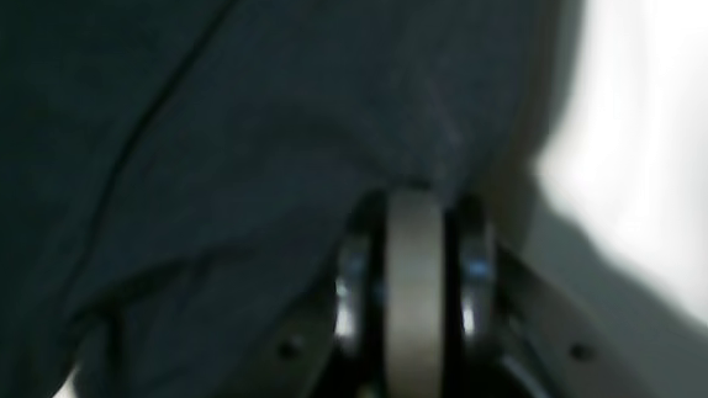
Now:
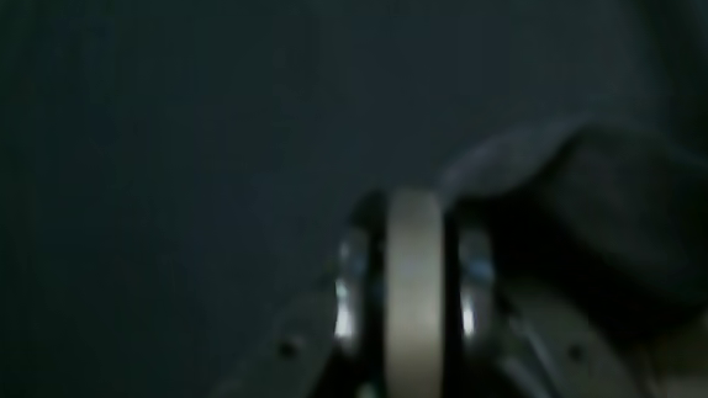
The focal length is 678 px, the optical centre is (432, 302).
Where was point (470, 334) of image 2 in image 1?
on the gripper
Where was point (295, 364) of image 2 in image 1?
on the gripper
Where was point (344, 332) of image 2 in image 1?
on the gripper
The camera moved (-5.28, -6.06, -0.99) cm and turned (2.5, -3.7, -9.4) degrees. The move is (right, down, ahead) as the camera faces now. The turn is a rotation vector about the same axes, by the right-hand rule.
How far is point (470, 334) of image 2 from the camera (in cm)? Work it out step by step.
In image 1: it moves with the camera, so can't triangulate
Depth by eye: about 9.1 cm
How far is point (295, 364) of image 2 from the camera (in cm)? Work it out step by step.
In image 1: it moves with the camera, so can't triangulate
Depth by eye: about 8.2 cm
